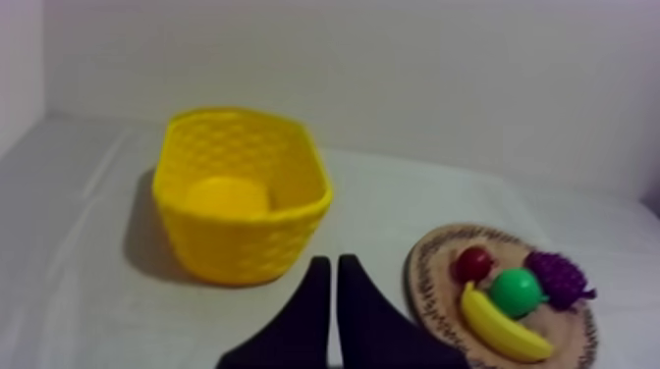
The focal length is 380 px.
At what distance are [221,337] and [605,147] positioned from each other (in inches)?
41.80

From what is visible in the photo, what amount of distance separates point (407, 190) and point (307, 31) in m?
0.335

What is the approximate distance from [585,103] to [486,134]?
1.017 ft

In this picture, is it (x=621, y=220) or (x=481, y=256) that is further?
(x=621, y=220)

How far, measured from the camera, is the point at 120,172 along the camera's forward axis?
20.42 inches

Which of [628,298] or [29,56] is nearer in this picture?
[29,56]

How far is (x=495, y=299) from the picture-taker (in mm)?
454

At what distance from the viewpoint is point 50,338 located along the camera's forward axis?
0.921ft

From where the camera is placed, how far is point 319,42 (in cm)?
62.7

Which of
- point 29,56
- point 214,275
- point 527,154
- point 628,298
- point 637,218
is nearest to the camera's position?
point 214,275

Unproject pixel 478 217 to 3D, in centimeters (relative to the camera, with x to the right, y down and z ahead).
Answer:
(27.9, 5.6, 67.4)

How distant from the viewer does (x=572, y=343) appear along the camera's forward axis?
0.433 m

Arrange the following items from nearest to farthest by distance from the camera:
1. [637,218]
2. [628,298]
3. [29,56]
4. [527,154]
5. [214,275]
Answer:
[214,275] < [29,56] < [628,298] < [527,154] < [637,218]

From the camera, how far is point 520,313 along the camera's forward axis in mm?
441

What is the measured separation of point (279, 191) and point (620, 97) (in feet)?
3.016

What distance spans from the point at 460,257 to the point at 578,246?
0.400 metres

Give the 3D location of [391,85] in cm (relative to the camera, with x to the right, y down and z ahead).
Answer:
(11.6, -19.2, 69.2)

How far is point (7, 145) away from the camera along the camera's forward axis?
18.42 inches

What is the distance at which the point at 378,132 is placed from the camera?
2.432 feet

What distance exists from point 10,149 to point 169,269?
402mm

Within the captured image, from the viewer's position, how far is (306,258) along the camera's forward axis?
1.590ft

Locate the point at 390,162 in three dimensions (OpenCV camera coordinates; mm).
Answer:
(122, -51, 761)

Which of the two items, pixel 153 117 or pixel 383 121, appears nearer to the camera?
pixel 153 117
